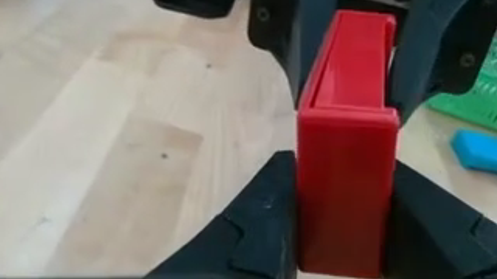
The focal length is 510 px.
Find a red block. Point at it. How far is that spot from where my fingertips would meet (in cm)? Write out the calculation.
Where the fingertips would meet: at (330, 171), depth ≈ 11.0 cm
Red block: at (347, 123), depth ≈ 7.0 cm
Forward = object depth − fingertip depth = 7.0 − 11.0 = -4.0 cm
Right of the fingertips ≈ -0.1 cm
Down from the fingertips ≈ -1.3 cm
Total distance = √(forward² + right² + down²) = √((-4.0)² + (-0.1)² + (-1.3)²) = 4.2 cm
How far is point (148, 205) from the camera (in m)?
0.258
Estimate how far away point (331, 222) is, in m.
0.078
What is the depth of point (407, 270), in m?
0.078
